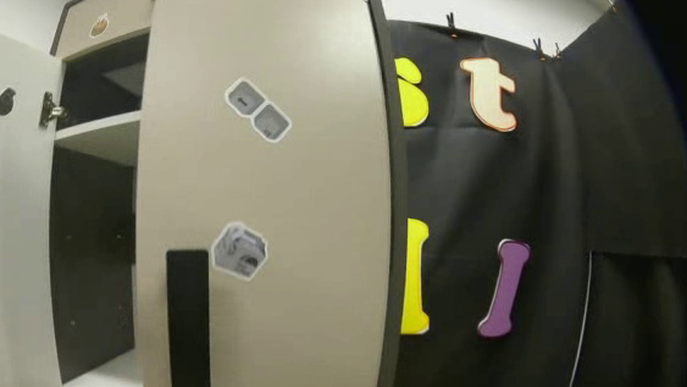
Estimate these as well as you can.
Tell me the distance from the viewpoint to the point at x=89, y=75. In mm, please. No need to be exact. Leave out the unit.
533
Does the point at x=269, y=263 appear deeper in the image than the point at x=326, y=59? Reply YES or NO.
NO
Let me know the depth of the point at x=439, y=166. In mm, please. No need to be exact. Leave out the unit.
968
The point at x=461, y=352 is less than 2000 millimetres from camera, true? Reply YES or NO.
YES
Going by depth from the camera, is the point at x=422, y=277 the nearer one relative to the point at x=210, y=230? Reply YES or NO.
NO
